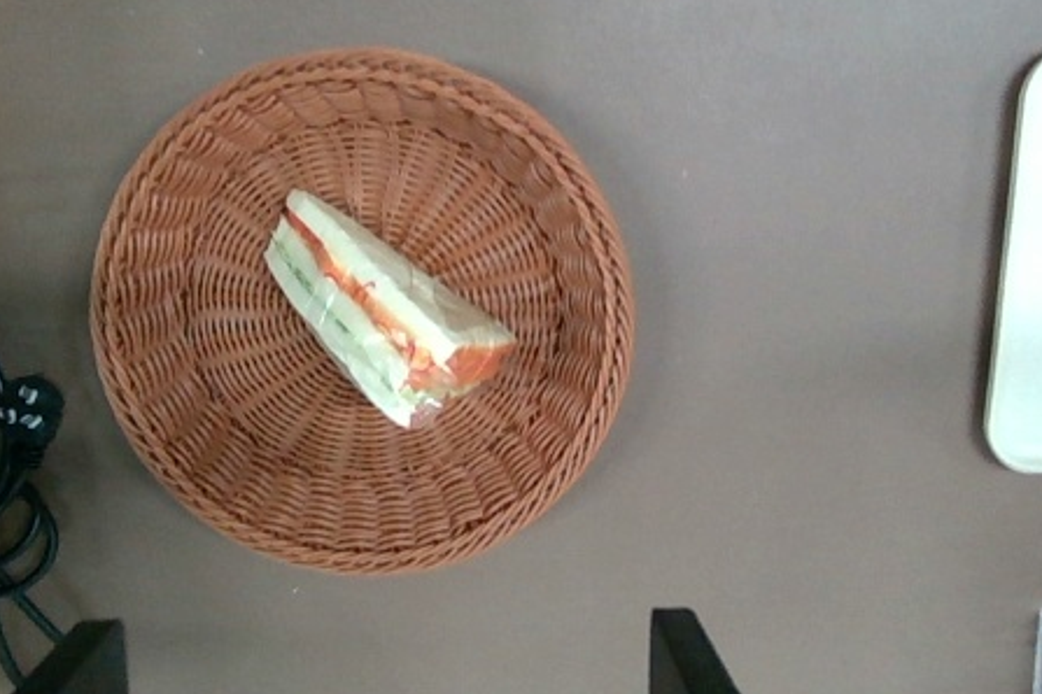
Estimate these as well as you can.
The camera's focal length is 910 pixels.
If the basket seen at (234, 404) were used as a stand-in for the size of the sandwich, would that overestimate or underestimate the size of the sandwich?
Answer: overestimate
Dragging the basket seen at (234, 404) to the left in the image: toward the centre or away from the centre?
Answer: away from the centre
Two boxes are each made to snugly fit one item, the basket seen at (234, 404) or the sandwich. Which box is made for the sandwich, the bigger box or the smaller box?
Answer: the smaller box
